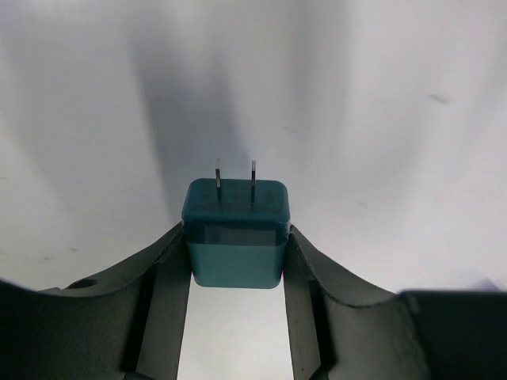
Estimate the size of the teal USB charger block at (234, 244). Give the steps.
True span ≈ 4.8 cm
Opposite edges: (234, 287), (236, 179)
Apparent span = √((236 - 234)² + (287 - 179)²) = 108 px
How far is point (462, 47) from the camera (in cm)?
15.0
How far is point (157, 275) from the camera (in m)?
0.09
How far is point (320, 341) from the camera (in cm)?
6.5
